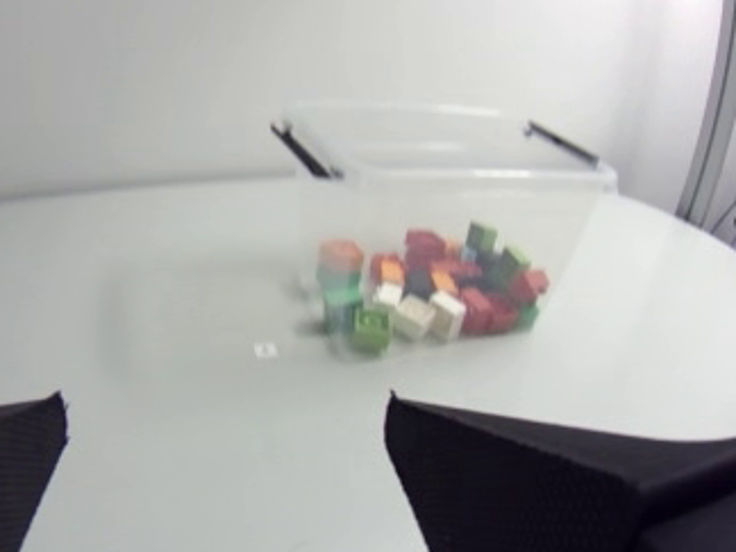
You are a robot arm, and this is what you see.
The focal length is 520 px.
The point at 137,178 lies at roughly 676 millimetres from the camera.
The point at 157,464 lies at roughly 313 millimetres from the camera.
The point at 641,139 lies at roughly 1127 millimetres from the camera.
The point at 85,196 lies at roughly 639 millimetres from the camera.
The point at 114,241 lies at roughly 546 millimetres from the camera.
